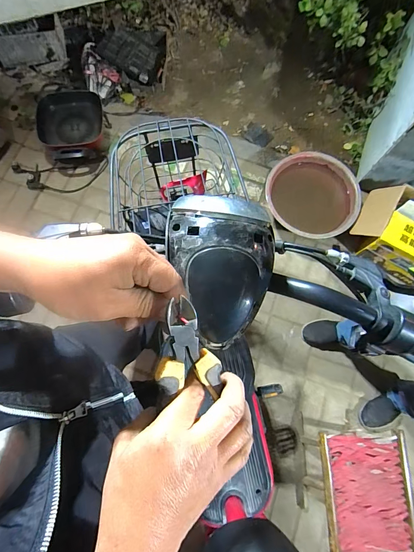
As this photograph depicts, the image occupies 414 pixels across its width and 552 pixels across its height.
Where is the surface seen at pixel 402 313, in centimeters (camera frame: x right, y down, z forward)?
(20.3, 3.9, 31.6)

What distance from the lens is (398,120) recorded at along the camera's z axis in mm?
1148

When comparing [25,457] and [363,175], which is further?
[363,175]

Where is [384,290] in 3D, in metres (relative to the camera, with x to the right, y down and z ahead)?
(0.192, 0.016, 0.329)

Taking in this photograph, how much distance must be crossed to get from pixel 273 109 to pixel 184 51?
0.575 meters

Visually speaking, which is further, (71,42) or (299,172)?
(71,42)

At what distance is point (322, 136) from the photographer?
1490 mm

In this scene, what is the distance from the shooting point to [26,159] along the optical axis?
55.14 inches

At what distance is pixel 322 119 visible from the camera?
1499mm

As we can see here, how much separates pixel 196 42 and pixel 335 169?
1035 millimetres

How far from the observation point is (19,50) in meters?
1.458

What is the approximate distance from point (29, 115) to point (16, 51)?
11.28 inches

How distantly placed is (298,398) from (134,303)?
3.686 feet

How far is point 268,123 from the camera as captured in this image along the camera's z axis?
59.51 inches

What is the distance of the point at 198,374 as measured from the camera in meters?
0.245

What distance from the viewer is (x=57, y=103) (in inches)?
54.64

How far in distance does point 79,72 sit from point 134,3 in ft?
1.531

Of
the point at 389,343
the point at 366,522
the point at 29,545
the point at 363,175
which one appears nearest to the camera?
the point at 29,545

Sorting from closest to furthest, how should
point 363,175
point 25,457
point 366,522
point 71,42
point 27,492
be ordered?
1. point 27,492
2. point 25,457
3. point 366,522
4. point 363,175
5. point 71,42

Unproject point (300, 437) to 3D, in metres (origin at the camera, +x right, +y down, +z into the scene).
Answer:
(0.346, 0.597, 1.123)

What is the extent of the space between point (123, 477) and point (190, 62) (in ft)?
6.181

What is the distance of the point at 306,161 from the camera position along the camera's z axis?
1.333 metres

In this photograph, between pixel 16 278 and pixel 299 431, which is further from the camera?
pixel 299 431
